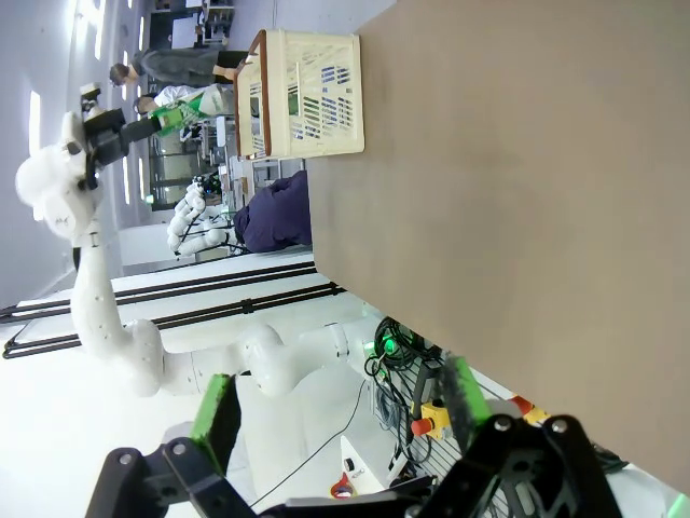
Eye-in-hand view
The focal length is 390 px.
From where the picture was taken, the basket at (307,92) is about 27.4 inches away.
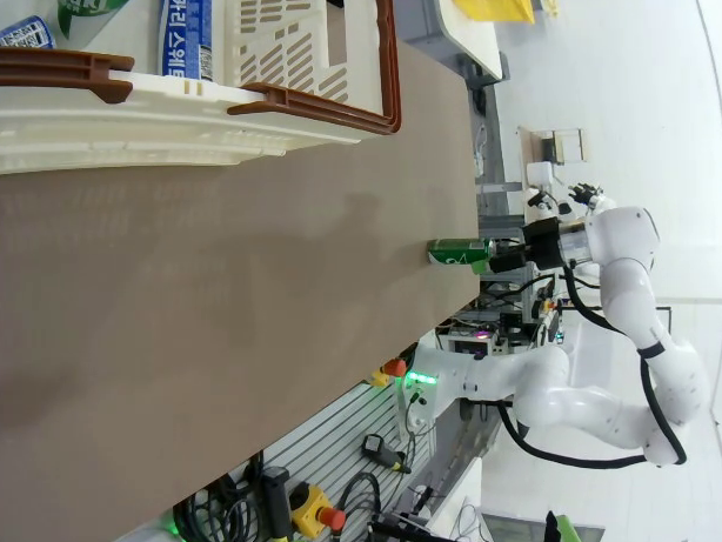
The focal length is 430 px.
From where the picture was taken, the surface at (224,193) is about 12.6 inches away.
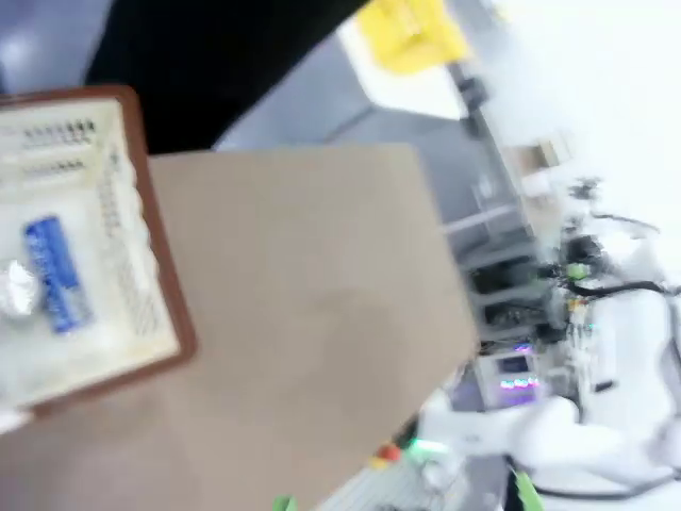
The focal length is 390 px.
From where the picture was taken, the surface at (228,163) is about 21.5 inches away.
